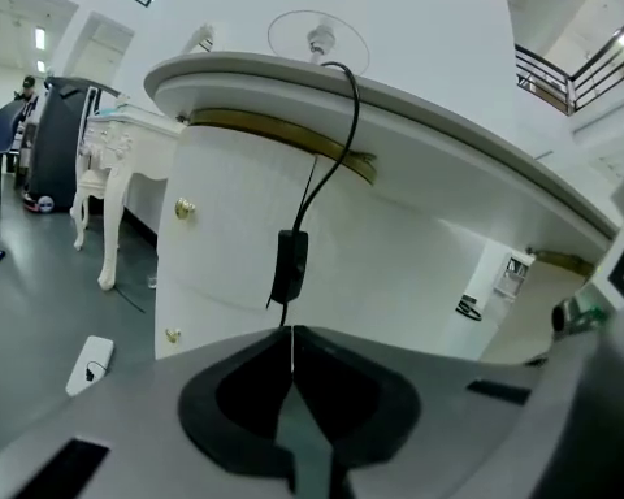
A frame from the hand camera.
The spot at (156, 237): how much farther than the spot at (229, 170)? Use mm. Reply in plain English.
Roughly 880 millimeters farther from the camera.

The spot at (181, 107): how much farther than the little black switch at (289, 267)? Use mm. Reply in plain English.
Roughly 63 millimeters farther from the camera.

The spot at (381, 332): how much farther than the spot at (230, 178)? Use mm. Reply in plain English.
Roughly 496 millimeters farther from the camera.

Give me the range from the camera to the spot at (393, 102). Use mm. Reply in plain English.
Somewhere near 129 millimeters.

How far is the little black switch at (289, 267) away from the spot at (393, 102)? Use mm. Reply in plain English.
Best guess: 157 millimeters.

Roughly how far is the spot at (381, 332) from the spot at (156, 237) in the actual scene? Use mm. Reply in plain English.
Estimated: 1411 millimeters.

